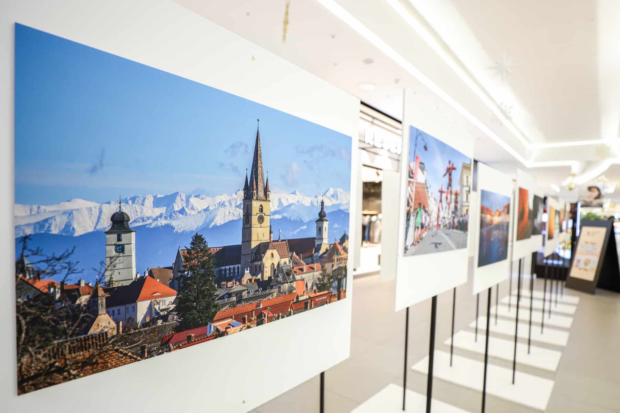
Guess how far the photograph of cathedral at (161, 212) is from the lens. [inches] About 39.6 inches
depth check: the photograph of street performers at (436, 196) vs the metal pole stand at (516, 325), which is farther The metal pole stand
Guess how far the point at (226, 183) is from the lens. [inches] About 44.3 inches
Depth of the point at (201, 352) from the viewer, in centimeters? About 112.6 centimeters
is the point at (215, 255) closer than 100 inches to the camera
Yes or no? Yes
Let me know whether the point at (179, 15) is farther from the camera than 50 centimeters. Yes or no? Yes
